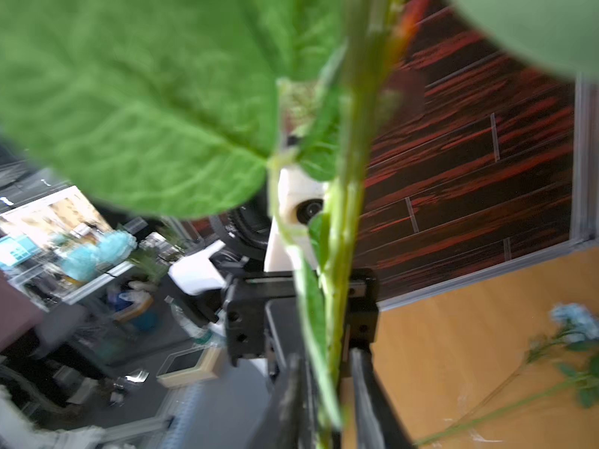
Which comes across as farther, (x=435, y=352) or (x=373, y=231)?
(x=373, y=231)

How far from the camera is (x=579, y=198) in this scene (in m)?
0.592

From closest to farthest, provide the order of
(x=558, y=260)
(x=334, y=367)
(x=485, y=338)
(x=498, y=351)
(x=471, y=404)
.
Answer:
1. (x=334, y=367)
2. (x=471, y=404)
3. (x=498, y=351)
4. (x=485, y=338)
5. (x=558, y=260)

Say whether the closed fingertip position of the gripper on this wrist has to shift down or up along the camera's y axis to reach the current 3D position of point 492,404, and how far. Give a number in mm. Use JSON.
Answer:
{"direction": "down", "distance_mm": 264}

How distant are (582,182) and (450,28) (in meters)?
0.496

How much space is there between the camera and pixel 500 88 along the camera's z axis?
0.518m

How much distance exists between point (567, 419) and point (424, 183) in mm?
487

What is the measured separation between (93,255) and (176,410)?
1.694ft

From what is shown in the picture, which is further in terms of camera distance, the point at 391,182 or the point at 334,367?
the point at 391,182

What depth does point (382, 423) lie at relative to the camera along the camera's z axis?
0.194 ft

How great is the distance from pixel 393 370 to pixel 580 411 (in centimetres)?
31.8

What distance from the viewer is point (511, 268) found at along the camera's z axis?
652 millimetres

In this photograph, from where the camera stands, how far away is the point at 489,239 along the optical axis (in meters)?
0.681

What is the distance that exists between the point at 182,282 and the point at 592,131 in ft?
2.996

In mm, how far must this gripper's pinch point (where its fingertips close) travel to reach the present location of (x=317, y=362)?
9

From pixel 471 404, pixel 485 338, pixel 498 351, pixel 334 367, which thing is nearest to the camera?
pixel 334 367

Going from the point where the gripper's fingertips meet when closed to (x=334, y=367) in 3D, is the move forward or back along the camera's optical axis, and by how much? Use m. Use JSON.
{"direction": "forward", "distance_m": 0.021}

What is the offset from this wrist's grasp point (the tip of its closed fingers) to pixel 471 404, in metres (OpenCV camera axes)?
(0.322, 0.273, 0.363)

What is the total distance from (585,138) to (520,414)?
58.2 centimetres

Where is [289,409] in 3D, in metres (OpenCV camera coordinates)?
(-0.002, 0.047, 0.069)

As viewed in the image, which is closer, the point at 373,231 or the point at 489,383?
the point at 489,383

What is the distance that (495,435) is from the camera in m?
0.407

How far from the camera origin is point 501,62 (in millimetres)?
497

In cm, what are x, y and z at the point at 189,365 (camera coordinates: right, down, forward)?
(-37.3, 45.2, 90.4)

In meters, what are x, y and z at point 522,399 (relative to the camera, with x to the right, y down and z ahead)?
(0.406, 0.297, 0.424)

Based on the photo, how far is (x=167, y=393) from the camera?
907 mm

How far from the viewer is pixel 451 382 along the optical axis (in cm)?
50.2
